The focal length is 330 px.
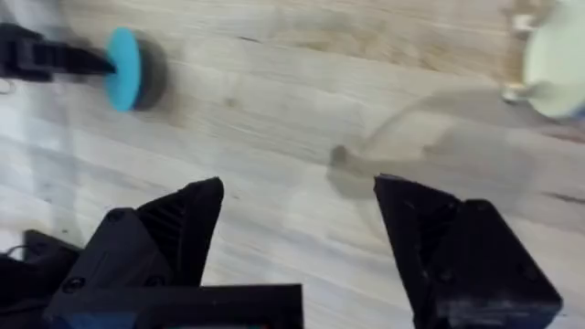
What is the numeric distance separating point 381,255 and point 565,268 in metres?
0.190

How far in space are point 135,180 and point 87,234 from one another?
0.144 m

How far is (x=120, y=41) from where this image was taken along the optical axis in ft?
1.533

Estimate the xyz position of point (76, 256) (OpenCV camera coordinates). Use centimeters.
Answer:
(-36.1, 15.8, 54.6)

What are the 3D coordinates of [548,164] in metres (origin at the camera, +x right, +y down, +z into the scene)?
(0.266, 0.006, 0.351)

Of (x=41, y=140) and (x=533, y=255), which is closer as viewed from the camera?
(x=533, y=255)

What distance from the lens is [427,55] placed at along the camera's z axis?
1.231 ft

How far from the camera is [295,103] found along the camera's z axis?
42.5 cm

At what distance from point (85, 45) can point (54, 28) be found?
0.219 feet

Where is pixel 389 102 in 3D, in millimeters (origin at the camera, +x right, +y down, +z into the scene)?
(109, -67, 392)

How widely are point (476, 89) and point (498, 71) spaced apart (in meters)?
0.027

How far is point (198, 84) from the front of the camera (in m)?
0.462

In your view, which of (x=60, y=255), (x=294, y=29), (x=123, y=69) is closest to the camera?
(x=294, y=29)

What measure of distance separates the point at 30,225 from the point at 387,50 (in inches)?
25.92

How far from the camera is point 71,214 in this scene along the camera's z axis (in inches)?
22.04

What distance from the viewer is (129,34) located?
0.452 meters

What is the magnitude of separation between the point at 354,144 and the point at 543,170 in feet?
0.659

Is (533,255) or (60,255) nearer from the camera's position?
(533,255)

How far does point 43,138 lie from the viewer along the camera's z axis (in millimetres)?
558

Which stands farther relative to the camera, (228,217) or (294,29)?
(228,217)

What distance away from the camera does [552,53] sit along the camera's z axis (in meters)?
0.303

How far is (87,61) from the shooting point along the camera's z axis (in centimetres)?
45.1

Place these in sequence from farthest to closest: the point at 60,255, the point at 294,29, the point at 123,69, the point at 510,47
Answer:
the point at 60,255, the point at 123,69, the point at 294,29, the point at 510,47
